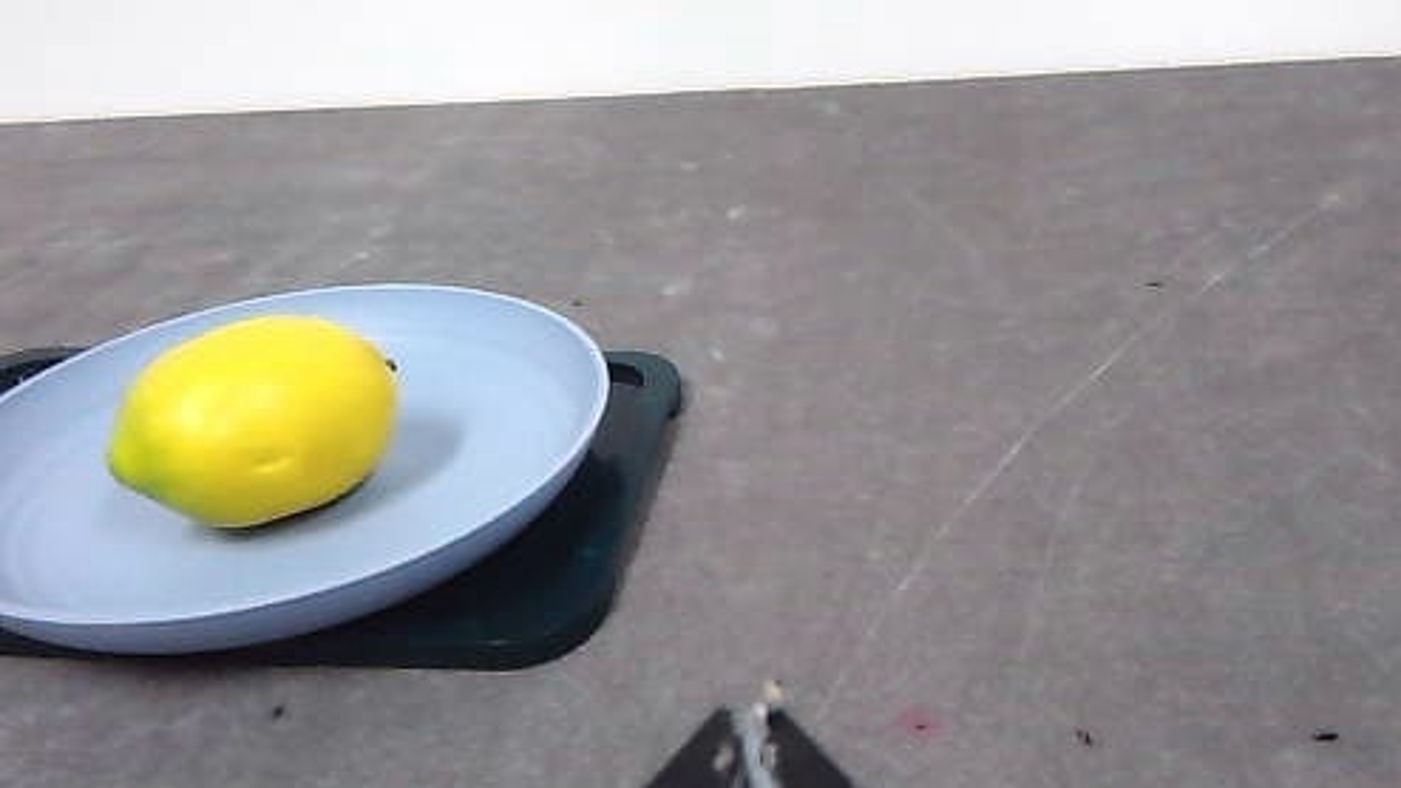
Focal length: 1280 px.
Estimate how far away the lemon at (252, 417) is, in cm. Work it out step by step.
True span ≈ 5.8 cm
Edges: (252, 318), (252, 525)
Span in the image = 525 − 318 = 207 px
Depth = focal length × true span / span in the image = 1280 × 5.8 / 207 = 35.9 cm
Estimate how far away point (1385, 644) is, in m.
0.311
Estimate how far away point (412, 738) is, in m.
0.311
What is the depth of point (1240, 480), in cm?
37.4
